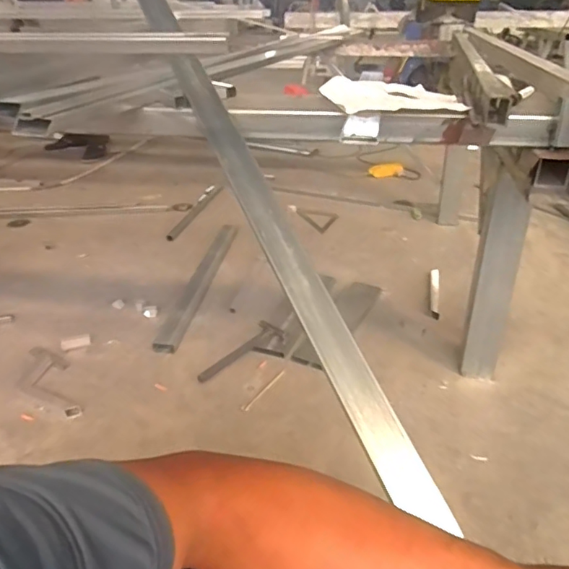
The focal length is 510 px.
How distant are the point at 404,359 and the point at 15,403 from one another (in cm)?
97.3

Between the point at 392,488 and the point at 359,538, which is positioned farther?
the point at 392,488

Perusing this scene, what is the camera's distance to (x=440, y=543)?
1.096 ft

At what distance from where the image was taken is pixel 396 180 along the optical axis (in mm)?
2820

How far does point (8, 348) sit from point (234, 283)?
0.709 m

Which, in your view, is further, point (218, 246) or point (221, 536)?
point (218, 246)

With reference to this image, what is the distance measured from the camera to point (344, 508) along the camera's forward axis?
0.337m

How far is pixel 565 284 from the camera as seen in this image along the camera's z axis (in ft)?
6.188

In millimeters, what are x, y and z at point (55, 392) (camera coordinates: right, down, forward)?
(-568, 267, 1268)

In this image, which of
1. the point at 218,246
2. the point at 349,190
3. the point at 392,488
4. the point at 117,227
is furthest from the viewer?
the point at 349,190

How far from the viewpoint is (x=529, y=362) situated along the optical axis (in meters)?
1.370

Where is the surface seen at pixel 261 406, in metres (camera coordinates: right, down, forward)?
(-0.056, 0.290, 1.212)

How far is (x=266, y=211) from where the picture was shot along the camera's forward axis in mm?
736

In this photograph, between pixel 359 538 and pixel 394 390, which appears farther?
pixel 394 390

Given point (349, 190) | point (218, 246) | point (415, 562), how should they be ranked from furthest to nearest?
point (349, 190) > point (218, 246) > point (415, 562)

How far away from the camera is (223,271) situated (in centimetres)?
183.9

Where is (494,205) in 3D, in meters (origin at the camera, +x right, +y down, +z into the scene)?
(0.458, -0.173, 1.119)

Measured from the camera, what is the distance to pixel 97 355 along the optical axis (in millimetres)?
1410

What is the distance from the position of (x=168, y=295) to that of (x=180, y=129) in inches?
34.04

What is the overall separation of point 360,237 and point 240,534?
6.174 ft

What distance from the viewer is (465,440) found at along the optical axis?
1128 millimetres

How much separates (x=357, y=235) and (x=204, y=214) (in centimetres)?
70.5

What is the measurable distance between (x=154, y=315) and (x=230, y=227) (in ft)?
2.343
